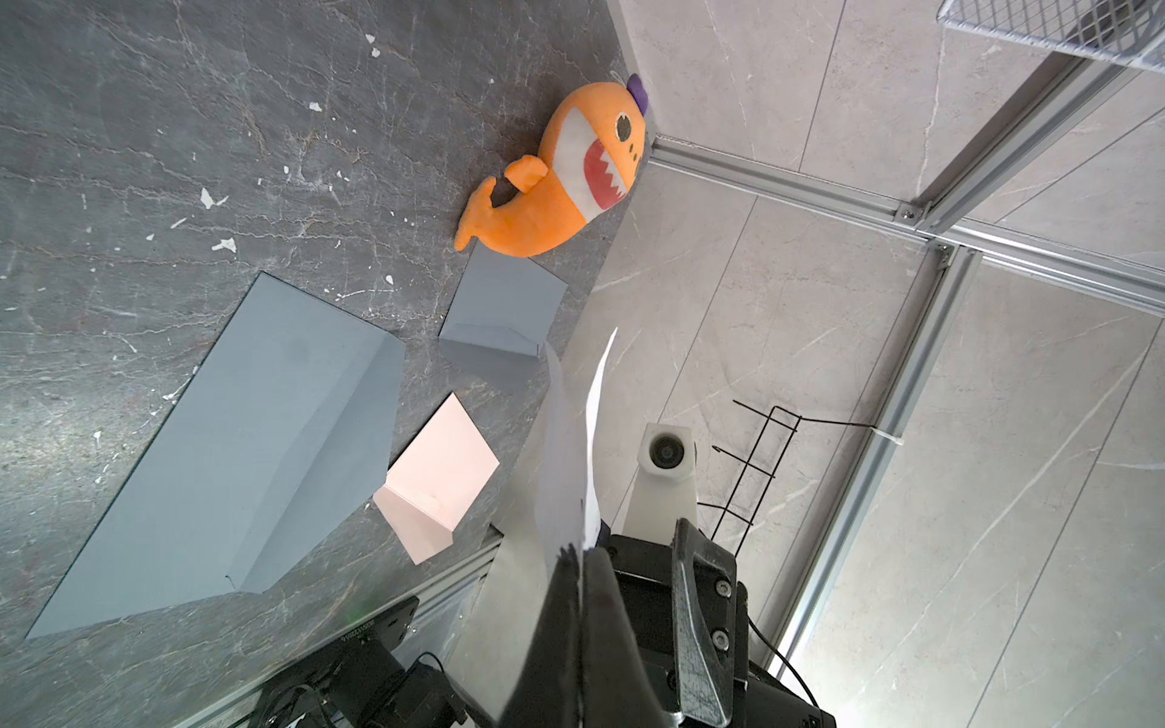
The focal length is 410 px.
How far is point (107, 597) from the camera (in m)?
0.24
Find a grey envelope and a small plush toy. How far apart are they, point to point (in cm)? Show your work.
Grey envelope: at (264, 458), depth ≈ 29.6 cm
Small plush toy: at (576, 180), depth ≈ 39.4 cm
Gap in the image plane ≈ 32.1 cm
Depth gap = 39.4 - 29.6 = 9.8 cm
Distance = √(gap in the image plane² + depth gap²) = √(32.1² + 9.8²) = 33.6 cm
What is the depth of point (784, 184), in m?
0.66
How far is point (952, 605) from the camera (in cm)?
53.8
